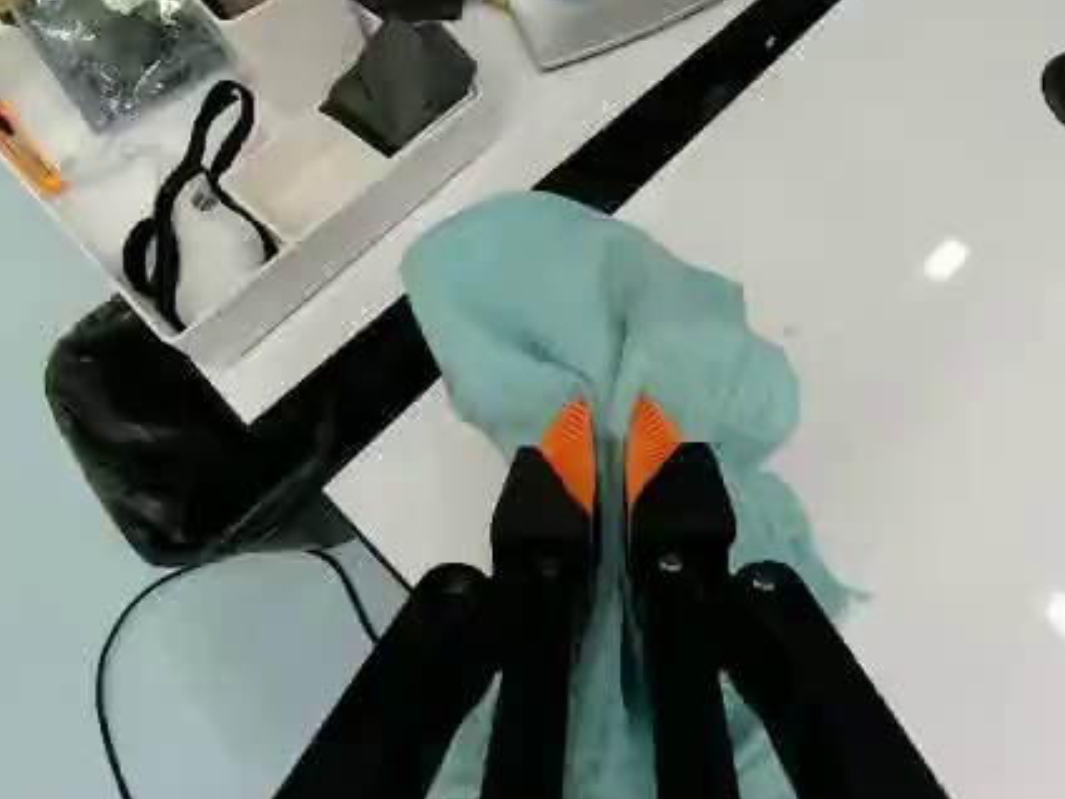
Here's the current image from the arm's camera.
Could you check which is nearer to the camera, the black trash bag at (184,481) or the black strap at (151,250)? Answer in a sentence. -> Of the black trash bag at (184,481) and the black strap at (151,250), the lower depth value goes to the black strap.
